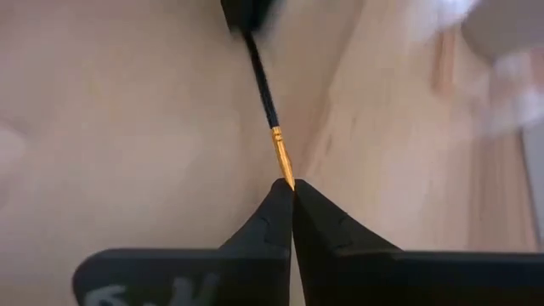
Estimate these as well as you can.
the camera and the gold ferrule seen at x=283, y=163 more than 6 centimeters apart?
yes
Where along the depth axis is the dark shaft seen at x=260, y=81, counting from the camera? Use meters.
The dark shaft seen at x=260, y=81 is at a depth of 0.137 meters.
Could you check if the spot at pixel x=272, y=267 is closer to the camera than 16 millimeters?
no
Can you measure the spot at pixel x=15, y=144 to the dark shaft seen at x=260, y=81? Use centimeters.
From the spot at pixel x=15, y=144 to the dark shaft seen at x=260, y=81 it is 9.8 centimeters.
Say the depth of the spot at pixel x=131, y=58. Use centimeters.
Seen from the camera, the spot at pixel x=131, y=58 lies at a depth of 11.7 centimeters.
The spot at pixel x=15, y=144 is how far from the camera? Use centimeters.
In camera coordinates, the spot at pixel x=15, y=144 has a depth of 9.0 centimeters.
